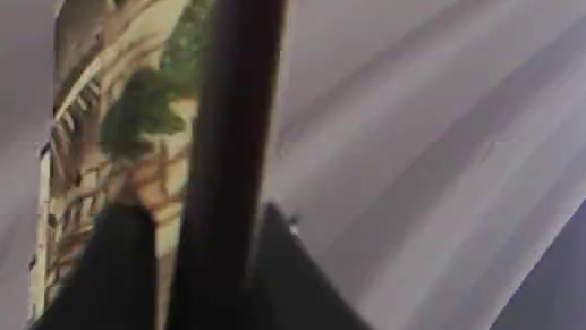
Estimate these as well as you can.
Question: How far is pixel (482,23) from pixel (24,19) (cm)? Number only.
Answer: 56.5

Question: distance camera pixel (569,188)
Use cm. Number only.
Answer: 139.7

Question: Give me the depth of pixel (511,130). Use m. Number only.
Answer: 1.344

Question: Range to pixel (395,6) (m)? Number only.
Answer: 1.276

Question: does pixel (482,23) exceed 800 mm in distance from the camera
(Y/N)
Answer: Y

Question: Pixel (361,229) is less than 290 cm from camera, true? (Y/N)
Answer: Y

